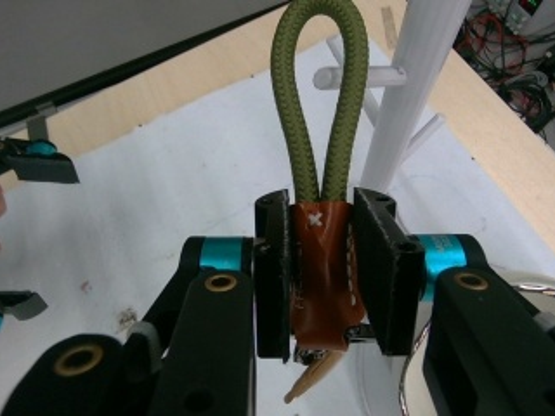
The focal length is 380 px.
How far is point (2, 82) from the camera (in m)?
1.211
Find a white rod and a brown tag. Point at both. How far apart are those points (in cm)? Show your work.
White rod: pixel (429, 23), depth ≈ 13.6 cm
Brown tag: pixel (326, 307), depth ≈ 9.5 cm
Difference in the image plane ≈ 10.1 cm
Depth difference = 13.6 - 9.5 = 4.1 cm
Distance = √(difference in the image plane² + depth difference²) = √(10.1² + 4.1²) = 10.9 cm
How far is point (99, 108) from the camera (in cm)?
42.1
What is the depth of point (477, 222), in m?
0.322
